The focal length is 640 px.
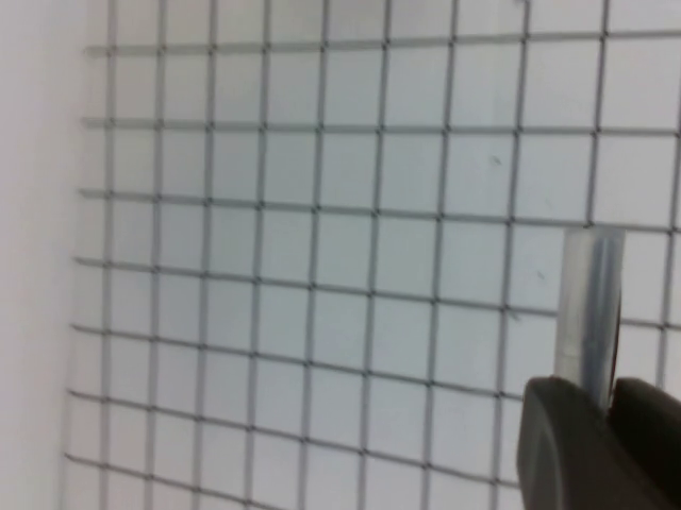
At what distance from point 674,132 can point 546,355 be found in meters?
0.146

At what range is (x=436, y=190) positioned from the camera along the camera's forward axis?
0.423 m

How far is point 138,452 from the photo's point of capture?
0.524 meters

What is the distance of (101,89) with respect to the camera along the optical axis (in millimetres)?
537

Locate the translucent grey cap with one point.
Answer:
(591, 308)

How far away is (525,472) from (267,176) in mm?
391

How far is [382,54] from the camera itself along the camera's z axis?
444 millimetres

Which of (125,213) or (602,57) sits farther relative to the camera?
(125,213)

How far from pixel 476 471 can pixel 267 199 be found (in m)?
0.240

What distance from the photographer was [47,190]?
0.507m

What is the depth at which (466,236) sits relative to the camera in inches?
16.27

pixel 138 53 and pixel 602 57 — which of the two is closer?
pixel 602 57

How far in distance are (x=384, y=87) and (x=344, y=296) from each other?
0.484 ft

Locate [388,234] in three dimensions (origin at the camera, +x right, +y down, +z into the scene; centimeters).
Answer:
(3.6, -2.0, 43.7)

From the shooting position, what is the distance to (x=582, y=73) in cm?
38.4

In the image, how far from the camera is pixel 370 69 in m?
0.448

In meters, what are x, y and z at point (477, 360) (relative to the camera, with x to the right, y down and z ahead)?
(0.089, 0.062, 0.408)
